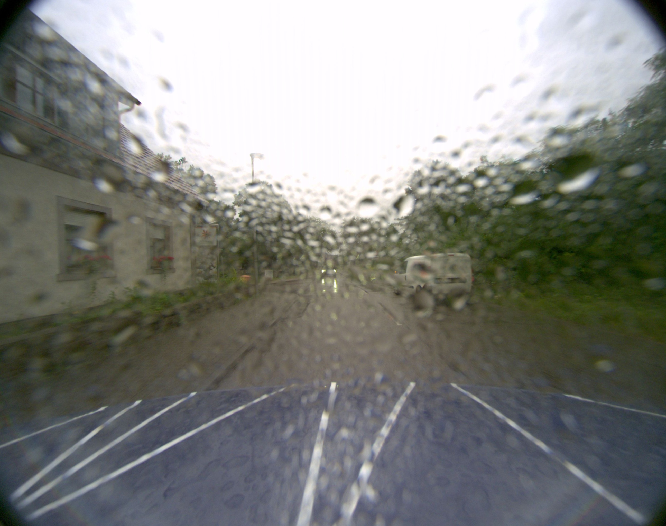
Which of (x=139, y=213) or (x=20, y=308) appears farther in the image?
(x=139, y=213)

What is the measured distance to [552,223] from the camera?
738 centimetres

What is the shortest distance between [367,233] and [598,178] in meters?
52.8

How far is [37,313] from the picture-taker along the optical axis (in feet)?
15.5

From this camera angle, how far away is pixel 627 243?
665cm

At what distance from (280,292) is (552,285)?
12.8 meters

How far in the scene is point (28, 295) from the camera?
15.0 ft

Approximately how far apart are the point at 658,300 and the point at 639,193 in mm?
2380

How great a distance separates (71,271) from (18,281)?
2.95ft

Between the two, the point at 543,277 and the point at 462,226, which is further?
the point at 462,226

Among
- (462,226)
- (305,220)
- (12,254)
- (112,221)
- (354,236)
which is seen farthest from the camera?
(354,236)

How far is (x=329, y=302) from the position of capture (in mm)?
10028

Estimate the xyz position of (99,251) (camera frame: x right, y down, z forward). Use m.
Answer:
(-6.10, -0.38, 6.07)

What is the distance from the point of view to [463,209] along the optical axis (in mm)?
16865

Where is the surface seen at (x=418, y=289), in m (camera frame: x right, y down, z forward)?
(3.14, 0.87, 8.69)

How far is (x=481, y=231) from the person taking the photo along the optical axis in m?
11.7

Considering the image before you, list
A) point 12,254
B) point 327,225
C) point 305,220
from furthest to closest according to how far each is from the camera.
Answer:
point 327,225, point 305,220, point 12,254

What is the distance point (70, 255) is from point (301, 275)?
2298 cm

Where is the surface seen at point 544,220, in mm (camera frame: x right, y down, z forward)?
(6964, -1497, 7754)

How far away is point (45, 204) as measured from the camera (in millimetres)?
4849

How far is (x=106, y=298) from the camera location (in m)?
6.16

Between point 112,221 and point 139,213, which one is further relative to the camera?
point 139,213

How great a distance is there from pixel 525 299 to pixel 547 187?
341 centimetres
